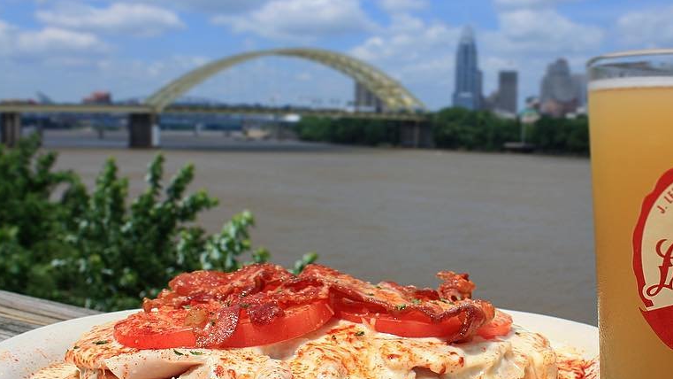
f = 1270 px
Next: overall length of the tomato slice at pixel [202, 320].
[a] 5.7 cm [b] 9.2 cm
b
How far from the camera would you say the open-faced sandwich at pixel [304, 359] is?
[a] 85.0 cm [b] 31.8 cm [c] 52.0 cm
c
